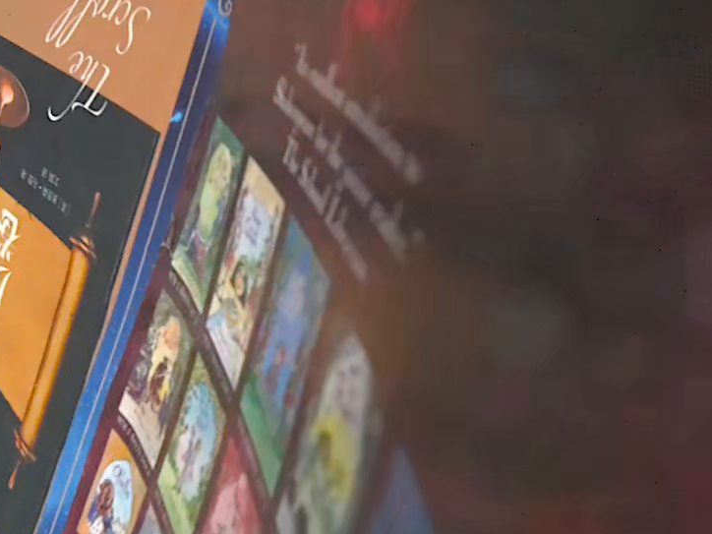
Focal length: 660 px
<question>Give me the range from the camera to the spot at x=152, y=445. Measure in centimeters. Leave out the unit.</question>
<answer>15.2</answer>
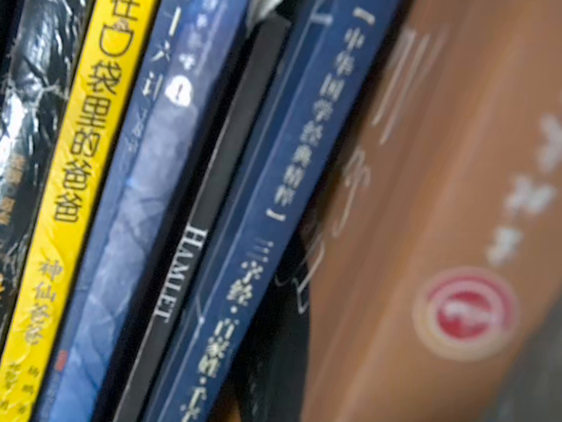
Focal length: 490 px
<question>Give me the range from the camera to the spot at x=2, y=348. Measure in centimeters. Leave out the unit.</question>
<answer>11.8</answer>
